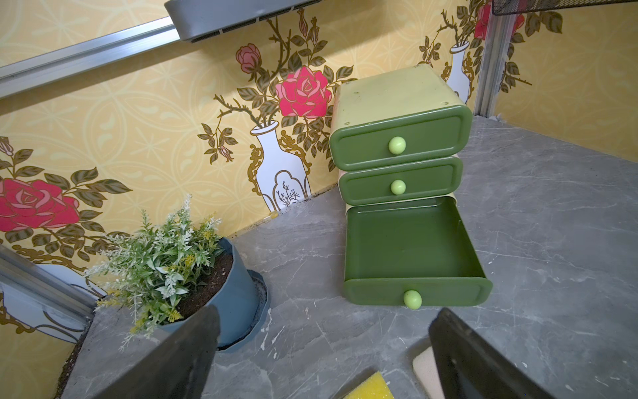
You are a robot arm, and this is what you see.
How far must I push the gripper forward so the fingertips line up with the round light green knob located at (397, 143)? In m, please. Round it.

0.25 meters

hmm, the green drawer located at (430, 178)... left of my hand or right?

Right

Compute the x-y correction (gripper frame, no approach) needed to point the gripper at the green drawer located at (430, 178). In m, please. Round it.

Right by 0.17 meters, down by 0.05 meters

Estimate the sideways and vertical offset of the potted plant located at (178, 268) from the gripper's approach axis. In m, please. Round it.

Left by 0.18 meters, down by 0.11 meters

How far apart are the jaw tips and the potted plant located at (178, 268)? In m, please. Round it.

0.26 meters

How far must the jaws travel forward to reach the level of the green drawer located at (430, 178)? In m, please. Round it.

0.26 meters

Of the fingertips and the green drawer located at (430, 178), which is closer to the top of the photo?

The green drawer located at (430, 178)

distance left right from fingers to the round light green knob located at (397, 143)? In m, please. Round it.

Right by 0.11 meters

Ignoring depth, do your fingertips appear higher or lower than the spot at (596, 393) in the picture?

Higher

